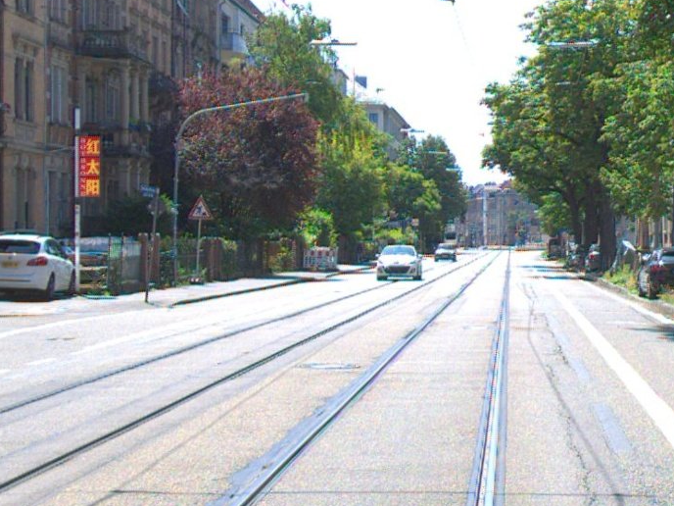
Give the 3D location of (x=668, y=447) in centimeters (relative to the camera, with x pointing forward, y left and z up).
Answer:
(1218, -258, -145)

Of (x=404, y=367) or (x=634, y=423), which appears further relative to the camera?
(x=404, y=367)

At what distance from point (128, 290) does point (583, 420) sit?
34860mm

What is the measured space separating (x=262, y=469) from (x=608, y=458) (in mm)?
2518

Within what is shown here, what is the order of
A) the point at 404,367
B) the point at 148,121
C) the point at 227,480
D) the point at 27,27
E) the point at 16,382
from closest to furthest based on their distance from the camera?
the point at 227,480
the point at 16,382
the point at 404,367
the point at 27,27
the point at 148,121

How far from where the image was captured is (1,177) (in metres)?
55.5

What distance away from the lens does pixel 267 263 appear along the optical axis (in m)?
74.1

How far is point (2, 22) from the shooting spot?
55448mm

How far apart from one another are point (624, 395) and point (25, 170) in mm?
44150

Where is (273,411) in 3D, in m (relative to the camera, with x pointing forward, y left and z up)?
(14.90, 0.57, -1.39)

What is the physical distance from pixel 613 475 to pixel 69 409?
20.1ft

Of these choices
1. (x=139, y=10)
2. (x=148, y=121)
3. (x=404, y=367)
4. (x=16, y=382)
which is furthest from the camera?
(x=139, y=10)

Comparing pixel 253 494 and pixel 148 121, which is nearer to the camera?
pixel 253 494

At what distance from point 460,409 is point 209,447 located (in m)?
3.42

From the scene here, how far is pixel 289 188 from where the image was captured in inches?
2741

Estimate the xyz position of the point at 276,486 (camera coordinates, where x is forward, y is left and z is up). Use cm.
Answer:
(1026, 38, -142)

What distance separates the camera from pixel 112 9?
232ft

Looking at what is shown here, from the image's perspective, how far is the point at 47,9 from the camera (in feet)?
199

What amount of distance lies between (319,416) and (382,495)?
464cm

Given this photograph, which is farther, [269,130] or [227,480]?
[269,130]

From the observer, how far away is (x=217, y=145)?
6810 centimetres

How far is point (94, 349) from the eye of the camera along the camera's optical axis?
79.4ft

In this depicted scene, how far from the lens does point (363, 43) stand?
58229mm
